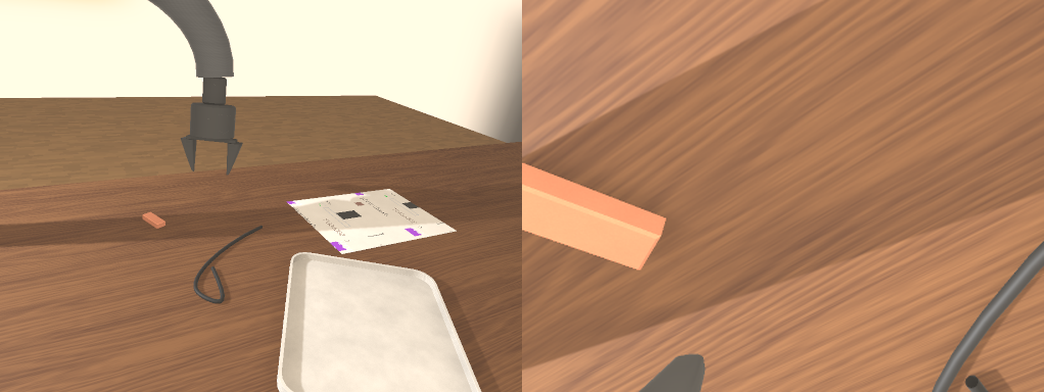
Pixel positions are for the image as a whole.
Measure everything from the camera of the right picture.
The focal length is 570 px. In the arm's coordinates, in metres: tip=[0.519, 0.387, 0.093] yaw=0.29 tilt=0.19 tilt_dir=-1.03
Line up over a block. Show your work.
Block: pixel (579, 217)
Spot straight below the gripper: (864, 61)
Gap right in the image ≈ -0.089 m
Gap up in the image ≈ -0.046 m
Image right, in the arm's axes = (cos(yaw), sin(yaw)) = (cos(0.29), sin(0.29)) = (0.958, 0.286)
Image up, in the arm's axes = (-sin(yaw), cos(yaw)) = (-0.286, 0.958)
Move = gap right × image right + gap up × image up = -0.089 × (0.958, 0.286) + (-0.046) × (-0.286, 0.958) = (-0.072, -0.070) m
Target = tip + move = (0.519, 0.387) + (-0.072, -0.070) = (0.447, 0.317) m
Length of the move = √((-0.072)² + (-0.070)²) = 0.100 m
Lined up already (within 0.02 m)? 0.100 ≥ 0.02, so no
